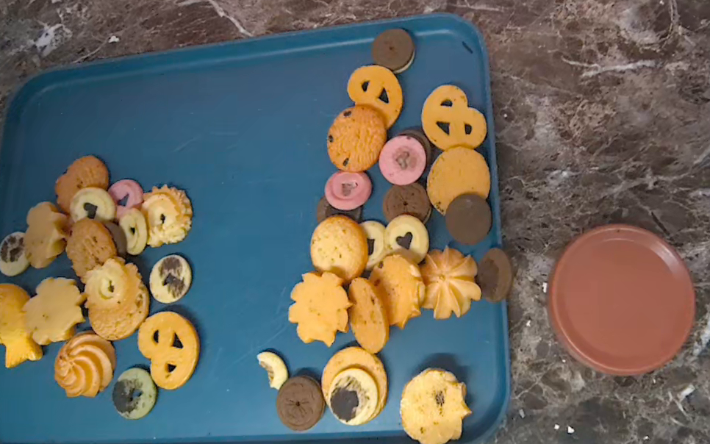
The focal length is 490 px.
From the viewpoint of this photo, point (253, 51) is 39.4cm away.
From the viewpoint of this photo, point (558, 165) is 30.9cm away.
From the viewpoint of this photo, point (516, 117) is 32.4cm away.
From the viewpoint of this photo, point (487, 370) is 29.4cm away.
From the viewpoint of this photo, point (15, 141) is 44.3cm away.
